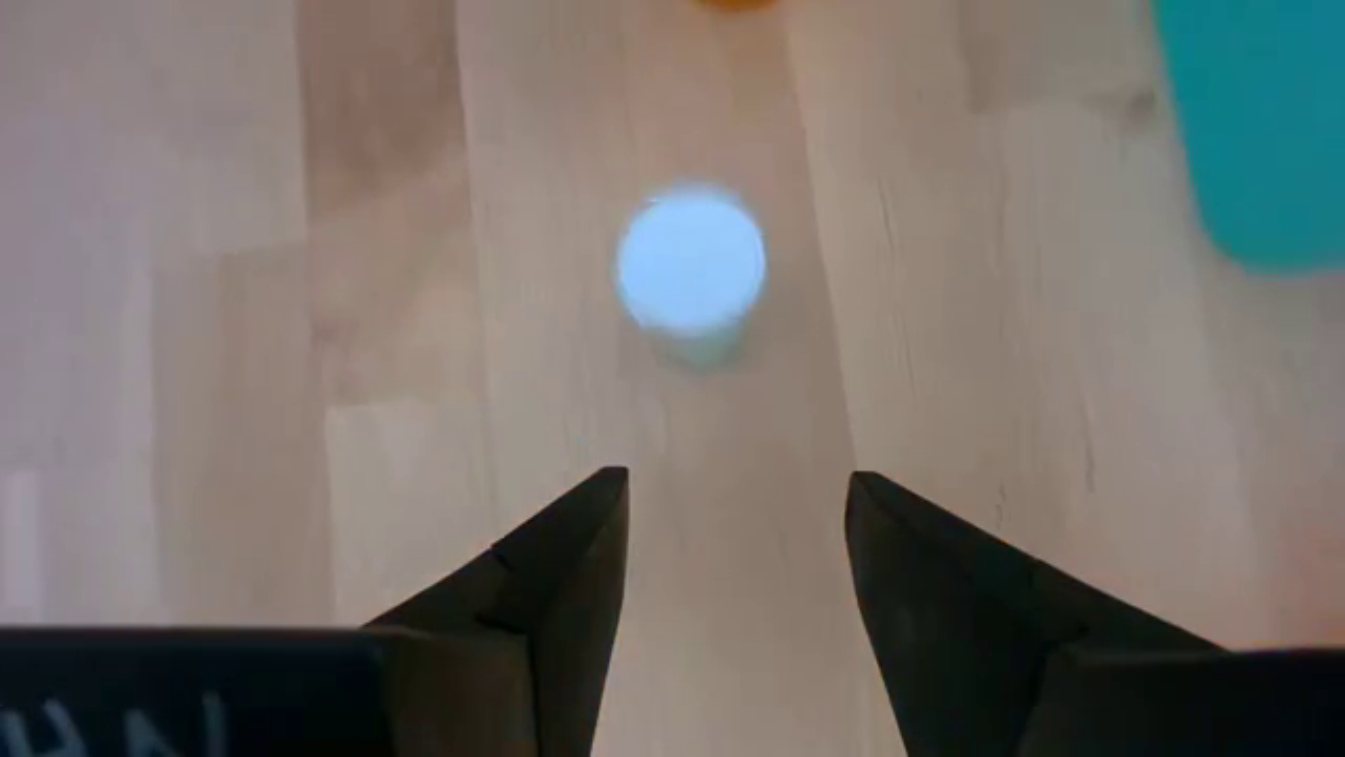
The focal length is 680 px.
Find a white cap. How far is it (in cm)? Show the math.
Location: (694, 249)
Opposite edges: (616, 261), (763, 261)
Span in pixels = 763 - 616 = 147 px
True span ≈ 2.7 cm
Distance from the camera = focal length · true span / span in pixels = 680 · 2.7 / 147 = 12.5 cm
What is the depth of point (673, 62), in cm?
19.6
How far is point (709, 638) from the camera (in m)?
0.175
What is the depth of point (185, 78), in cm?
20.5
